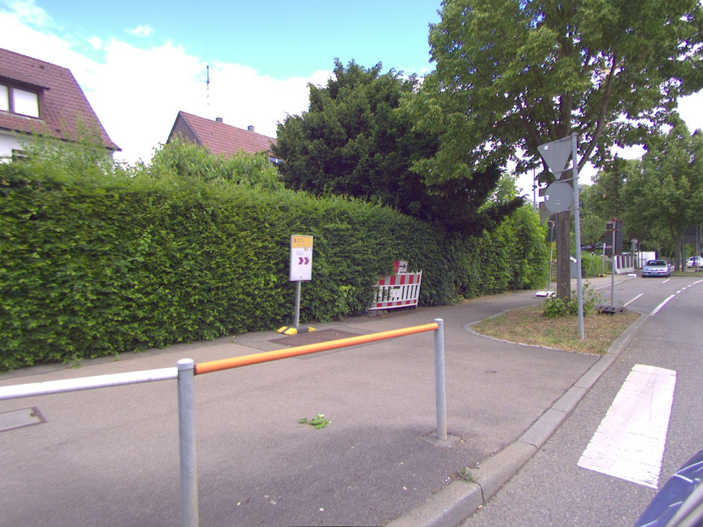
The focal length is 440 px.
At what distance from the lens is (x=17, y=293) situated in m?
5.41

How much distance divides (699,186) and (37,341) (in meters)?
48.2

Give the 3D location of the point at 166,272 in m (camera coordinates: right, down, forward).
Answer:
(-2.89, 0.14, 6.71)

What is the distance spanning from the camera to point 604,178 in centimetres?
7254

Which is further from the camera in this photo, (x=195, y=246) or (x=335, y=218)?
(x=335, y=218)

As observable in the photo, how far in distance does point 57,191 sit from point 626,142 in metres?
13.7

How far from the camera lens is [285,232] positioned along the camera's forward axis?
8.25 metres

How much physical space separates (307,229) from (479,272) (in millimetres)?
9116

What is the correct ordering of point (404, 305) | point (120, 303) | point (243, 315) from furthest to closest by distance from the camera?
point (404, 305), point (243, 315), point (120, 303)

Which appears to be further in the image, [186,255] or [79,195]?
[186,255]

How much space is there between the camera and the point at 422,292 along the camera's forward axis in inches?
495

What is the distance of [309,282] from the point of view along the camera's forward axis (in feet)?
29.8

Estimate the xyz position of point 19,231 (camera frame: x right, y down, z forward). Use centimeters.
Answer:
(-418, -39, 535)

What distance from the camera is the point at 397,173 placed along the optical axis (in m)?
12.3

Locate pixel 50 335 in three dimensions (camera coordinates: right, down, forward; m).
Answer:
(-3.94, 0.90, 5.60)

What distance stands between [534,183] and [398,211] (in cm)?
372

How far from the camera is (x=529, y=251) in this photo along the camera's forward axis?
18703mm

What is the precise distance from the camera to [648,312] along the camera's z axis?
1131 centimetres

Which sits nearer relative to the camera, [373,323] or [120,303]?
[120,303]

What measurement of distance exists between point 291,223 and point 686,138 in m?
43.4

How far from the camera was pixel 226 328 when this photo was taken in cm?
778

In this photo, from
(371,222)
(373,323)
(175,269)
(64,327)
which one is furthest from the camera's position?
(371,222)

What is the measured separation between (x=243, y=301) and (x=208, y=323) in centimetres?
71
